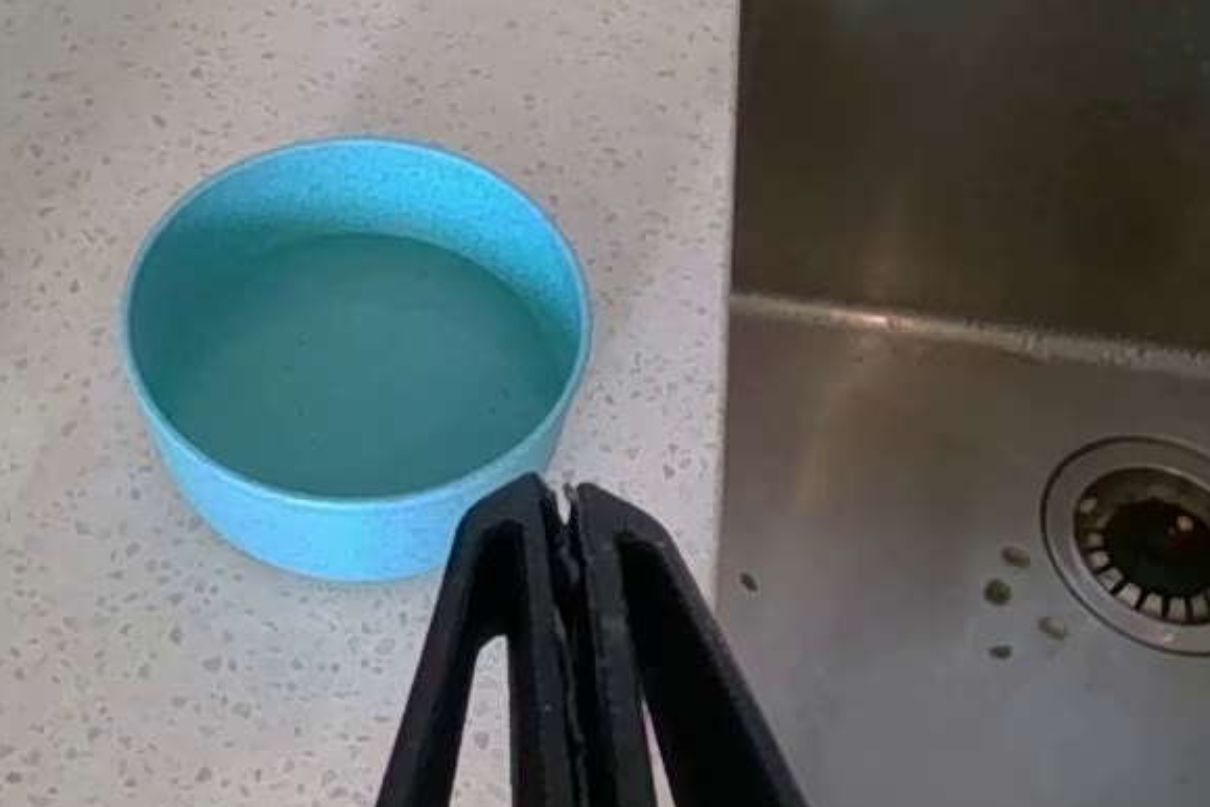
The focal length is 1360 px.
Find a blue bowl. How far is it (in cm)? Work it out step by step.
Position in the image: (358, 335)
Opposite edges: (190, 498), (513, 188)
Size in pixels = √((513 - 190)² + (498 - 188)²) = 448 px
True size ≈ 11.9 cm
Distance = focal length · true size / size in pixels = 1360 · 11.9 / 448 = 36.1 cm
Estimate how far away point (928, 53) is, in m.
0.49
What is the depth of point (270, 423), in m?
0.36
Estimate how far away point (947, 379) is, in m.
0.58
